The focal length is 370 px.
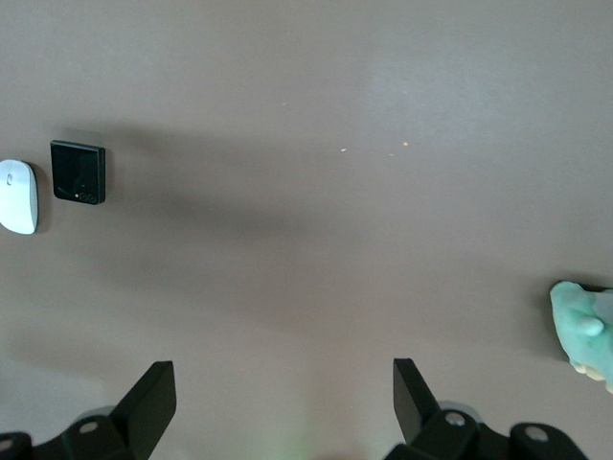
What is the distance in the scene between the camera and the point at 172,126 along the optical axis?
1.667 ft

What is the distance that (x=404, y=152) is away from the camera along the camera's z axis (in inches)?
19.24

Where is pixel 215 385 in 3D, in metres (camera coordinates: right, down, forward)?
(-0.158, 0.262, 0.628)

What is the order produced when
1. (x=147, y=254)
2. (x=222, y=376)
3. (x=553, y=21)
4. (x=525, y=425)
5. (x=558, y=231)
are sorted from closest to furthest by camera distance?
(x=525, y=425) → (x=553, y=21) → (x=558, y=231) → (x=147, y=254) → (x=222, y=376)

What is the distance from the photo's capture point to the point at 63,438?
3.87 inches

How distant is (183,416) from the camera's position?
0.655 metres

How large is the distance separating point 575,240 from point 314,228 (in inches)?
13.95

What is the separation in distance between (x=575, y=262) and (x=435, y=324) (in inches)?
8.18

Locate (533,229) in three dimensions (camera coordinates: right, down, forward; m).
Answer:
(0.306, -0.003, 0.499)

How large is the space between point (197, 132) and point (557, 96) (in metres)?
0.463

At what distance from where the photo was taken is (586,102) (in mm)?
449

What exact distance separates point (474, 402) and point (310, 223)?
0.391m

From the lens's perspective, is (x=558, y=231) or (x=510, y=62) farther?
(x=558, y=231)

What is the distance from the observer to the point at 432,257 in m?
0.525

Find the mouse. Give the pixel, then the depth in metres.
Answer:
(18, 195), 0.539 metres

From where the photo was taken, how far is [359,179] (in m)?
0.504

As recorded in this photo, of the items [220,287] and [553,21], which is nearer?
[553,21]

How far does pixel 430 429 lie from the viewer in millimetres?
101
